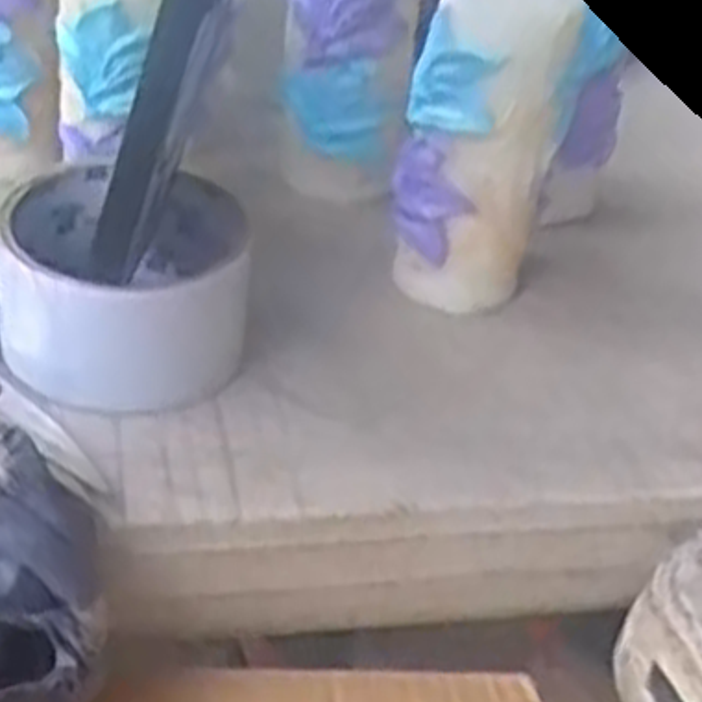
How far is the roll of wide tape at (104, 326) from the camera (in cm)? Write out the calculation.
Opposite edges: (0, 285), (249, 285)
Actual size ≈ 8.6 cm
Apparent size = 249 - 0 = 249 px
Focal length ≈ 1420 px
Distance = focal length · actual size / apparent size = 1420 · 8.6 / 249 = 49.0 cm
